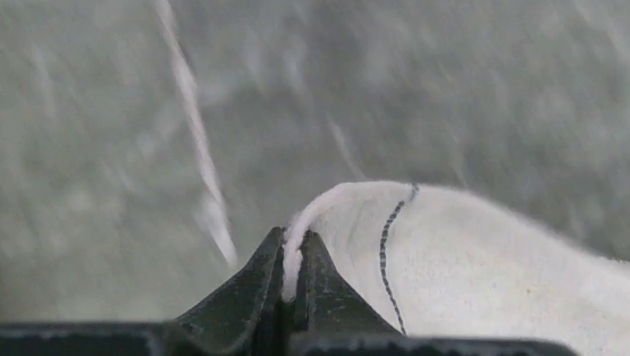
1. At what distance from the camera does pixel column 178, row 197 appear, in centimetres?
19.3 centimetres
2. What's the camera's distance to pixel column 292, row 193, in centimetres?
19.2 centimetres
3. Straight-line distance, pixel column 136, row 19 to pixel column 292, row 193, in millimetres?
87 millimetres
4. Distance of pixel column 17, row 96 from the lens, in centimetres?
18.7 centimetres
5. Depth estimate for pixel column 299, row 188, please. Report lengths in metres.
0.192 metres
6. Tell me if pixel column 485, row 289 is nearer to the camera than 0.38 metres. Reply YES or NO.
YES
